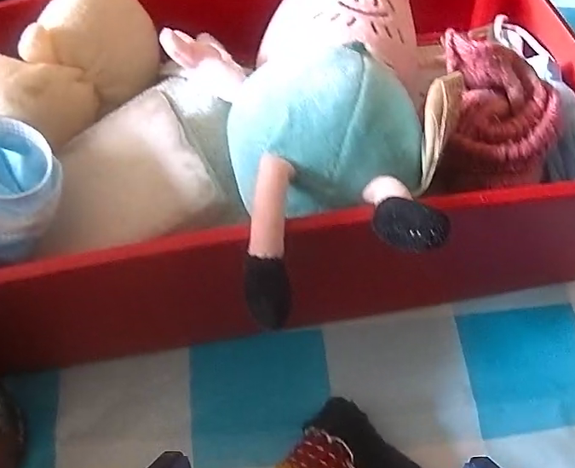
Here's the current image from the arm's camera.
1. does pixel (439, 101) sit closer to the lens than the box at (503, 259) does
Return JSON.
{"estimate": true}
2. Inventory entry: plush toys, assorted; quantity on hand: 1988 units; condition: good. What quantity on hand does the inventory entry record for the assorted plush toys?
The inventory entry records a quantity on hand of 1988 units.
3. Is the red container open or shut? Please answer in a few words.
It is open.
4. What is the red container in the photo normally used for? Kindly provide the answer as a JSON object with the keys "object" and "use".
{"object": "red container", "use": "holding and storing items"}
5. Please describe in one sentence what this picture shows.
The picture shows a red container holding a plush toy with a teal body and black feet among other soft items, resting on a blue and white checked surface.
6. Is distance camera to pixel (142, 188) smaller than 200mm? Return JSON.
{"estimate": false}
